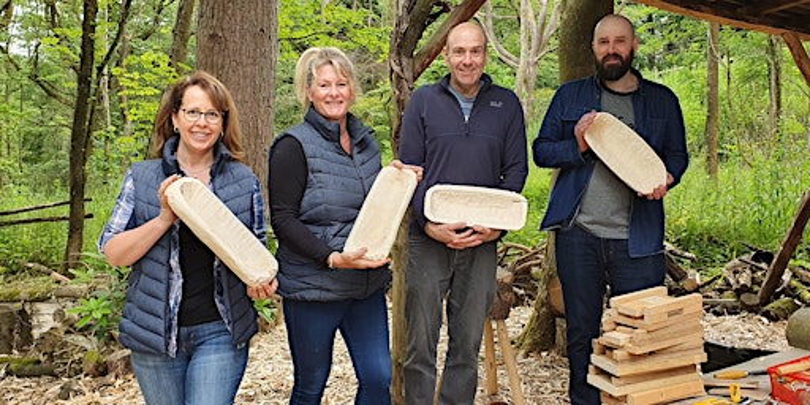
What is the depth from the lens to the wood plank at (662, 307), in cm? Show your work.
Edges: (614, 312), (702, 297)
Physical size parallel to the image plane: about 32.5 cm
Apparent size = sqrt((702 - 614)^2 + (312 - 297)^2) = 89 px
Focal length: about 660 px
Distance = focal length * physical size / apparent size = 660 * 32.5 / 89 = 241.0 cm
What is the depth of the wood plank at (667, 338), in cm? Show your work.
Edges: (621, 349), (703, 328)
Physical size parallel to the image plane: about 30.8 cm
Apparent size = sqrt((703 - 621)^2 + (349 - 328)^2) = 85 px
Distance = focal length * physical size / apparent size = 660 * 30.8 / 85 = 239.2 cm
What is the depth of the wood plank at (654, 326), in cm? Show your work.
Edges: (603, 321), (701, 318)
Physical size parallel to the image plane: about 36.6 cm
Apparent size = sqrt((701 - 603)^2 + (321 - 318)^2) = 98 px
Distance = focal length * physical size / apparent size = 660 * 36.6 / 98 = 246.5 cm
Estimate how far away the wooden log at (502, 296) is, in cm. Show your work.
Edges: (506, 268), (497, 320)
Physical size parallel to the image plane: about 26.0 cm
Apparent size = sqrt((506 - 497)^2 + (320 - 268)^2) = 53 px
Distance = focal length * physical size / apparent size = 660 * 26.0 / 53 = 323.8 cm
